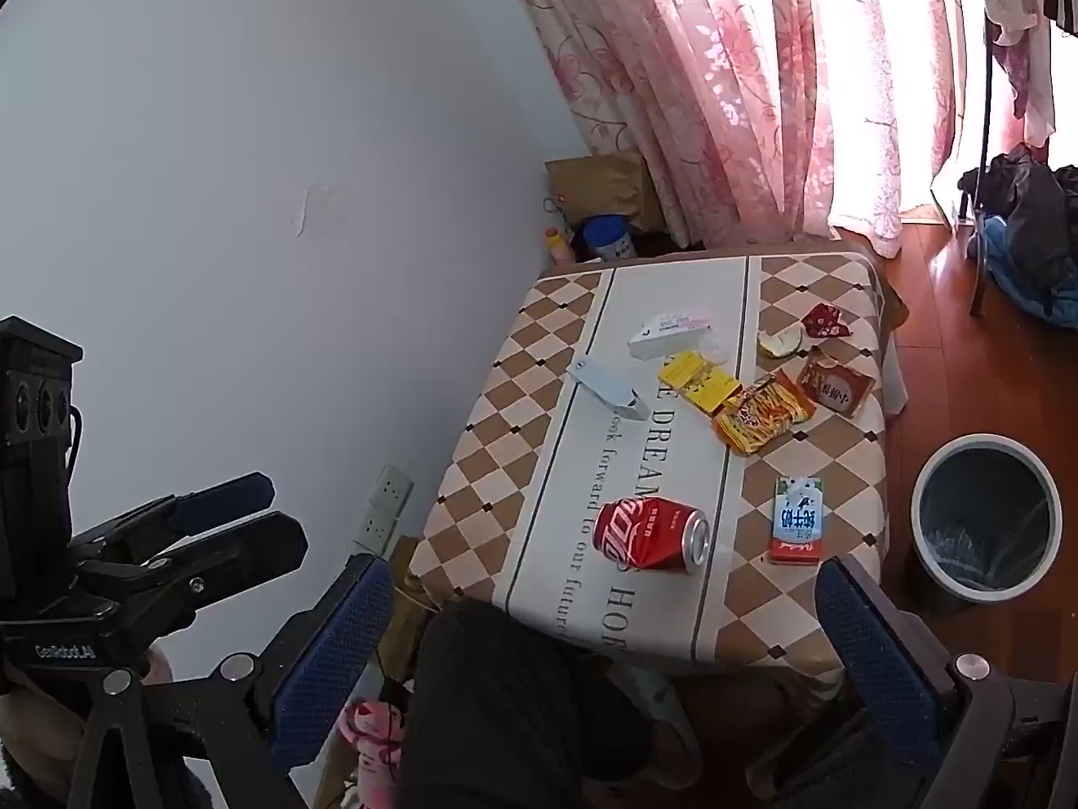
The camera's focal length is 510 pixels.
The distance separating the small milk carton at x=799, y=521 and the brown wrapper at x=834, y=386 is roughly 17 cm.
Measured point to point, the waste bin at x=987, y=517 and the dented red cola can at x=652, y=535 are 63 cm apart.
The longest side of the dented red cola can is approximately 12 cm.
